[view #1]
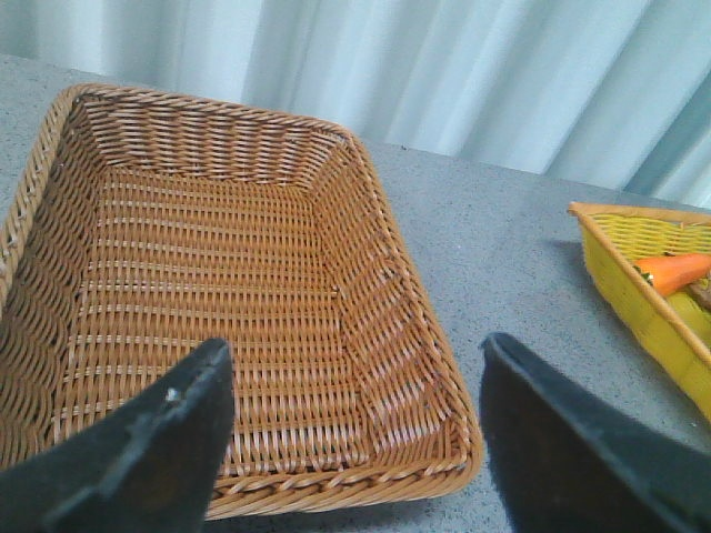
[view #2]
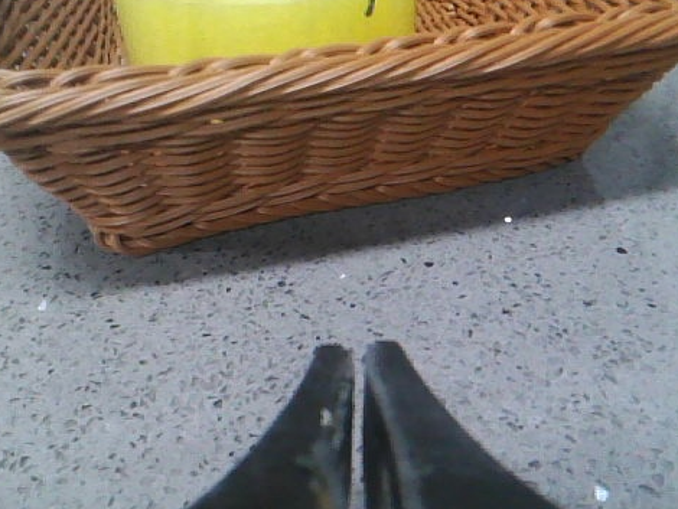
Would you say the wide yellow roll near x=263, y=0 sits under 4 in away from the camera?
No.

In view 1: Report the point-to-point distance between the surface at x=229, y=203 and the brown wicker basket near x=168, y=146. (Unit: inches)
~2.7 in

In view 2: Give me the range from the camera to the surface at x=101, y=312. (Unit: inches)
Close to 8.0 in.

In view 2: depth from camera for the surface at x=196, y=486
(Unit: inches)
Roughly 6.2 in from the viewpoint.

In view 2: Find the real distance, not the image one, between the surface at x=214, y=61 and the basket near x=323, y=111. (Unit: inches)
My estimate is 1.2 in.

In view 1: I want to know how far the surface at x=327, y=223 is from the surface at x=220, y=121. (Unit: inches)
That's roughly 4.7 in.

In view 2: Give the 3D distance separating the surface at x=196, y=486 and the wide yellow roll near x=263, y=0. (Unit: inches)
roughly 5.7 in

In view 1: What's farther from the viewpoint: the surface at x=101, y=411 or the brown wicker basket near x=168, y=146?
The more distant is the brown wicker basket near x=168, y=146.

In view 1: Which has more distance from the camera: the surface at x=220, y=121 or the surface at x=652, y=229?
Farther: the surface at x=652, y=229

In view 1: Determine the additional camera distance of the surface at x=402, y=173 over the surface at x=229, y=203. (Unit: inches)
Just about 6.2 in.

